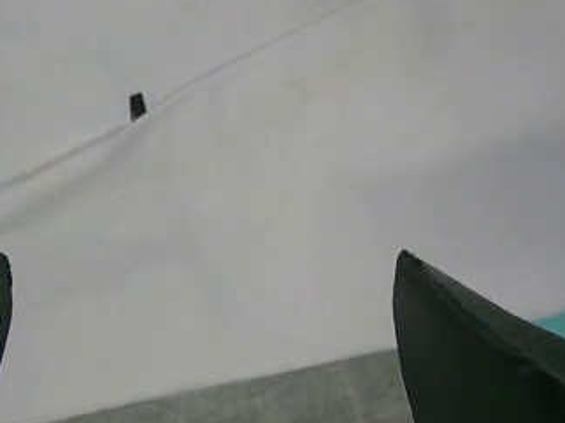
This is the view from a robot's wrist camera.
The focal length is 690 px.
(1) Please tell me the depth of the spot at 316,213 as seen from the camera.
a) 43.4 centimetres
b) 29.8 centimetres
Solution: b) 29.8 centimetres
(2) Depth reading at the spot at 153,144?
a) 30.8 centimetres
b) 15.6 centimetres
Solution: a) 30.8 centimetres
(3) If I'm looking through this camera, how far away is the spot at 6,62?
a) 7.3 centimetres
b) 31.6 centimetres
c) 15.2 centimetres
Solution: b) 31.6 centimetres
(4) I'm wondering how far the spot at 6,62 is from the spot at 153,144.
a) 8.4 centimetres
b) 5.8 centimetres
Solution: a) 8.4 centimetres
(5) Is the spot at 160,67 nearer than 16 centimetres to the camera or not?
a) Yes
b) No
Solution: b) No
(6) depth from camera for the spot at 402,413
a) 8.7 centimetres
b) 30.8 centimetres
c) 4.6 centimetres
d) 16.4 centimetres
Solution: b) 30.8 centimetres
